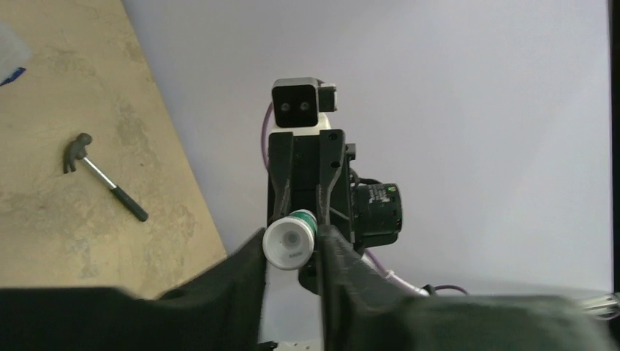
What's the actual width across the white cap?

20 millimeters

So how far is the white cap at [289, 234] from the hammer at [76, 148]?

443 millimeters

